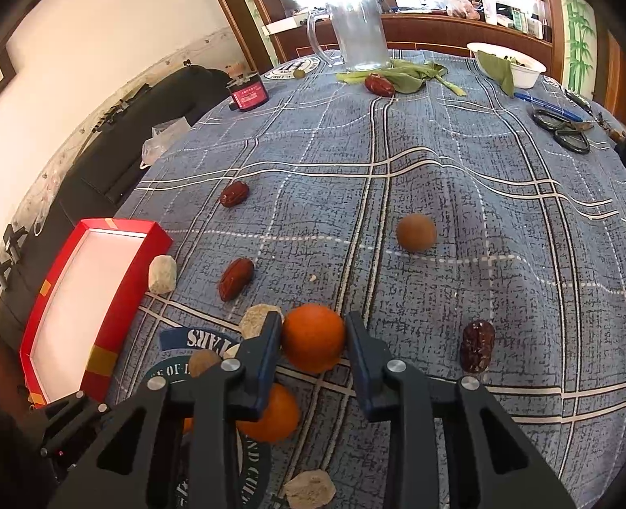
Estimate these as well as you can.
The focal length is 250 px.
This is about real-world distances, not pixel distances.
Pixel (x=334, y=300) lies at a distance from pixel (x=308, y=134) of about 19.5 cm.
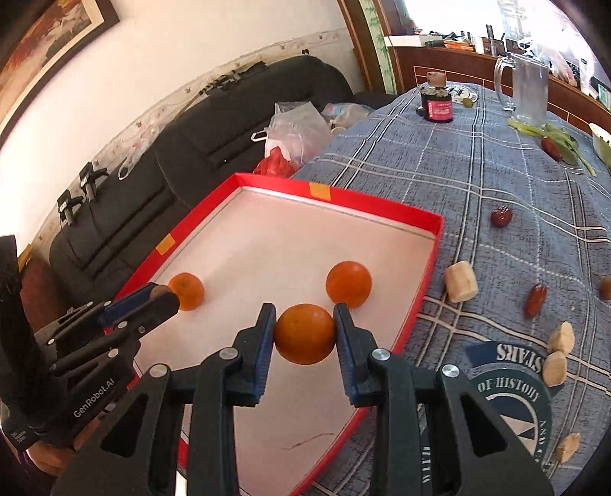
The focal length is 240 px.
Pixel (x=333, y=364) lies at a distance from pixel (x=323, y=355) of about 5.2 cm.
